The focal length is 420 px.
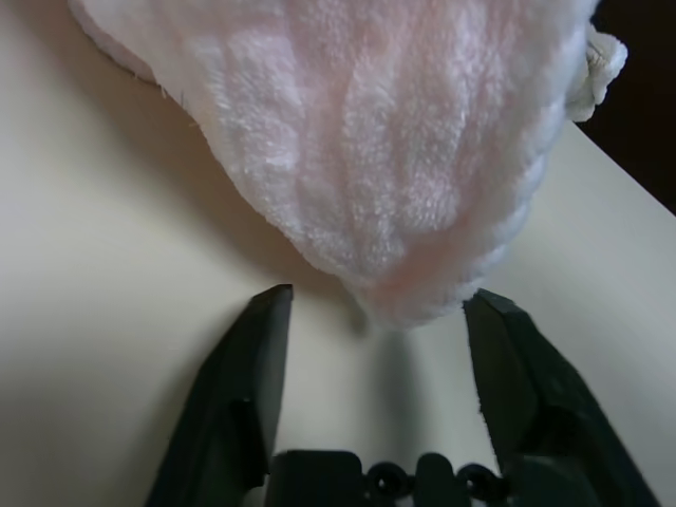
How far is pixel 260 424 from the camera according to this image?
71mm

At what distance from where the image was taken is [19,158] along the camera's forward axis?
0.373ft

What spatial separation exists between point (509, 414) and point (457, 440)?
60mm

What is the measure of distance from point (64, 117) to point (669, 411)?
30.5cm

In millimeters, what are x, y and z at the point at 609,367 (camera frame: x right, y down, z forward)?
(143, 57, 216)

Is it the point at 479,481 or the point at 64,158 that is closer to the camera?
the point at 479,481

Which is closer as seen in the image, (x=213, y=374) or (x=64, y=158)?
(x=213, y=374)

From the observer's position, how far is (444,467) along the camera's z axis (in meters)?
0.061

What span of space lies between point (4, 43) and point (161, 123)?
0.052m

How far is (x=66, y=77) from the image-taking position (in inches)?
5.53

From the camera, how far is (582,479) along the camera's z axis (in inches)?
2.39

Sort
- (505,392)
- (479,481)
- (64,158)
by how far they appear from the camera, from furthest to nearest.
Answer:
1. (64,158)
2. (505,392)
3. (479,481)

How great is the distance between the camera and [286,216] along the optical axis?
10.8 cm

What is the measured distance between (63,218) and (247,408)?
3.16 inches

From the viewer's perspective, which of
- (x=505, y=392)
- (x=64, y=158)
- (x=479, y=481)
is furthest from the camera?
(x=64, y=158)

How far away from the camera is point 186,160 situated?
14.6 cm

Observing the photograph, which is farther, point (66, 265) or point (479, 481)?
point (66, 265)

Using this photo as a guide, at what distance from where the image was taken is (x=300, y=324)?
0.129 m

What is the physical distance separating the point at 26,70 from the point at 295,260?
107 mm

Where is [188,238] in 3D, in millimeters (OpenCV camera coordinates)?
(-46, -6, 127)

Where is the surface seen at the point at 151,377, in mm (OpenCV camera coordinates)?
(-44, 28, 98)

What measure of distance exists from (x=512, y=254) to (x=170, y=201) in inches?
7.33

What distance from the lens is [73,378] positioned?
89 millimetres
